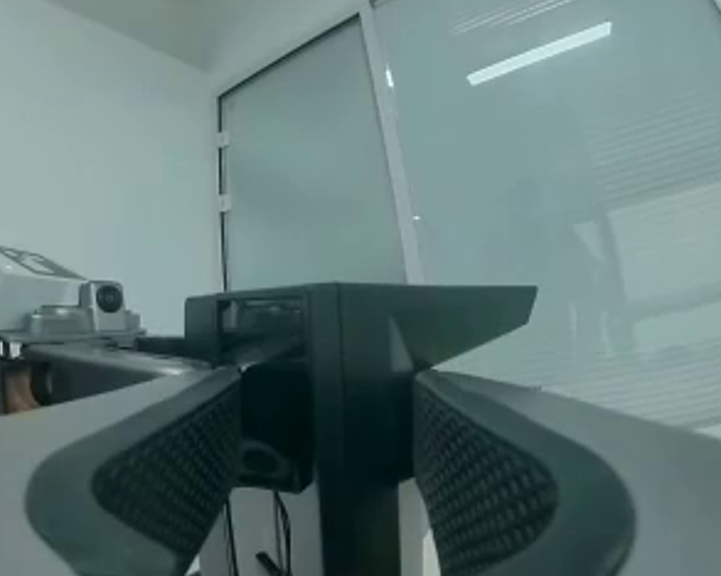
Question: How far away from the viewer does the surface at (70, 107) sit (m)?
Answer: I'd say 1.077 m.

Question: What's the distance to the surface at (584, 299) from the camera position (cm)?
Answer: Roughly 95.3 cm.

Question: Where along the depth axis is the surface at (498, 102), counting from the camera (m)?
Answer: I'd say 1.006 m.

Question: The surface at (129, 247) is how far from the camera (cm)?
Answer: Depth: 130.9 cm.

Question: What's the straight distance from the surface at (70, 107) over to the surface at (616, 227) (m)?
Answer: The distance is about 1.901 m.

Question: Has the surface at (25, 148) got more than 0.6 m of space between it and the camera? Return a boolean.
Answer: true

